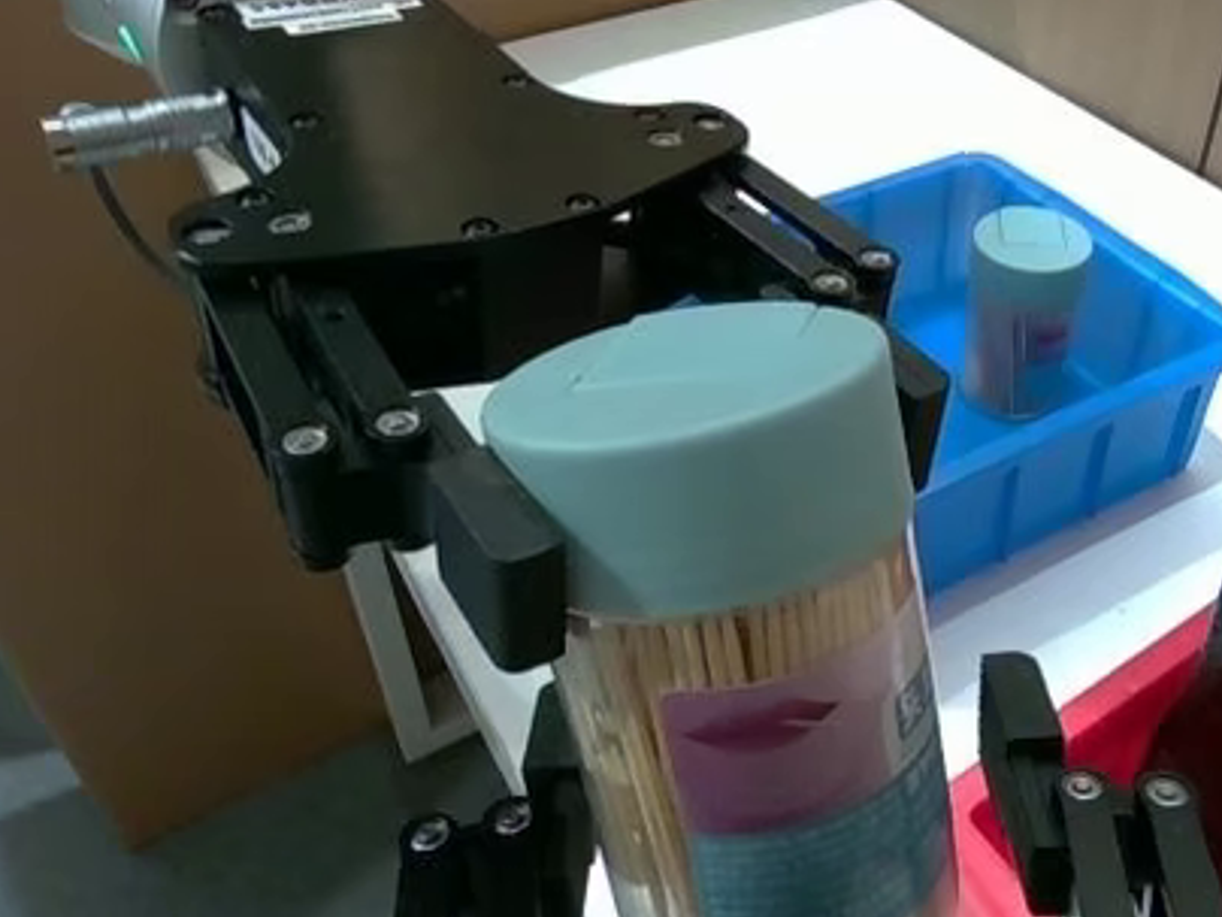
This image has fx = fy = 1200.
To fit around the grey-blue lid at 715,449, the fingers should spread 4.2 cm.
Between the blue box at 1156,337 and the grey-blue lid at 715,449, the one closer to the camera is the grey-blue lid.
